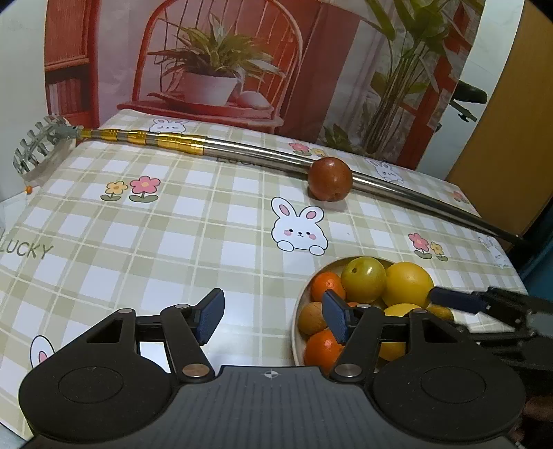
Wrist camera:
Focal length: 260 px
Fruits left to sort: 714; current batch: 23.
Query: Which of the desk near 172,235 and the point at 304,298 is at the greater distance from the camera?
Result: desk near 172,235
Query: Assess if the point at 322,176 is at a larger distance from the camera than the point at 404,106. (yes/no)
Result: no
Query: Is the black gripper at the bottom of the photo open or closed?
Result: It is open.
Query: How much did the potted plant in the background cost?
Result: I can't tell the plant's price from the photo.
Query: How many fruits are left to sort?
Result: 714 fruits
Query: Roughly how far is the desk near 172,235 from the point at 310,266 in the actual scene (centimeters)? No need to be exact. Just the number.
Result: 15
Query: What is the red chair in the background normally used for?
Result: It is normally used for sitting on.
